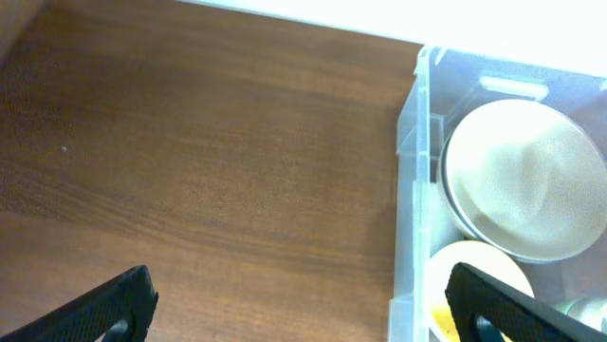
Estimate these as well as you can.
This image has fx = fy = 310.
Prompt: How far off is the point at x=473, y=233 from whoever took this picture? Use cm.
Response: 36.4

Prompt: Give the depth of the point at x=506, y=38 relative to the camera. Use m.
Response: 0.519

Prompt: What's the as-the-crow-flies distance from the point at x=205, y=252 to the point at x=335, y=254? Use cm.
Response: 17.1

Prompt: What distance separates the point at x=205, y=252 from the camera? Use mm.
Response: 403

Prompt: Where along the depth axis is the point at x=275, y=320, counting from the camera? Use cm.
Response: 37.7

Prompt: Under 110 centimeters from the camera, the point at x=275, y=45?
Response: yes

